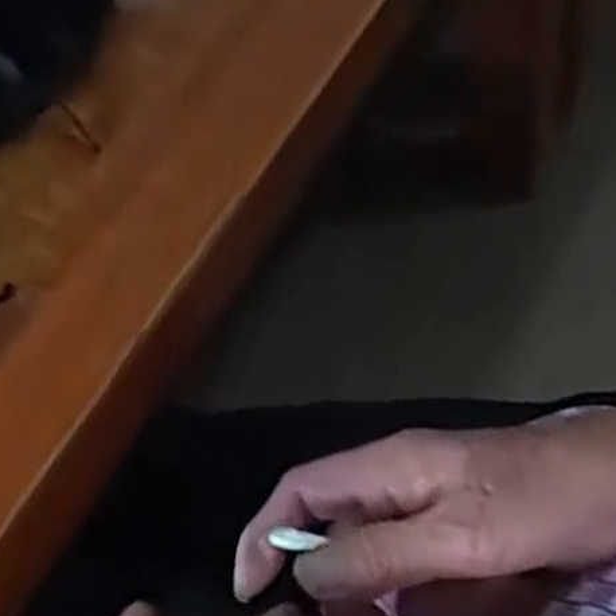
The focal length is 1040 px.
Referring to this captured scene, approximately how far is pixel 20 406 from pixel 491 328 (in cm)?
116.4

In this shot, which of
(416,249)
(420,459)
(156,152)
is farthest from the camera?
(416,249)

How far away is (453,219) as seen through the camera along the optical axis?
140.5cm

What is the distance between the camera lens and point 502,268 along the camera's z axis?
1.461 meters

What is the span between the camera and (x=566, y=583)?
357mm

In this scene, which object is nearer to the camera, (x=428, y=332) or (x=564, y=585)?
(x=564, y=585)

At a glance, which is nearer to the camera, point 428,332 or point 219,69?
point 219,69

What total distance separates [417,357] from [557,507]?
4.147ft

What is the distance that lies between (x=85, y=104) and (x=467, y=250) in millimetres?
1001

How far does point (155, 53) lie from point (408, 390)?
1088 mm

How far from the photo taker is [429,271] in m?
1.485

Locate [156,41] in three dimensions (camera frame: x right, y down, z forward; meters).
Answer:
(-0.079, -0.141, 0.554)

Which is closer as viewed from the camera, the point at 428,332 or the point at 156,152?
the point at 156,152

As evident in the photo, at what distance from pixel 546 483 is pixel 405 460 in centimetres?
5.0

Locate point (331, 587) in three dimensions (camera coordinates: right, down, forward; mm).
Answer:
(8, 90, 340)

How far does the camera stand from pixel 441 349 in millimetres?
1560

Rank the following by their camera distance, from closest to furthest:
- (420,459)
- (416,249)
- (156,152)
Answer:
(420,459), (156,152), (416,249)

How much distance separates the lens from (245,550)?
37.6 cm

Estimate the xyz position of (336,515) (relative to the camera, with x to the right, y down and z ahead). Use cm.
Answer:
(1.1, 7.3, 37.0)

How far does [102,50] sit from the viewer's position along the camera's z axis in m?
0.534

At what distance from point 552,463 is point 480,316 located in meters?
1.190

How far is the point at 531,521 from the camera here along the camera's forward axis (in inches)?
13.06

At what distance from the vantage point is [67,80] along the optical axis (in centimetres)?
52.2
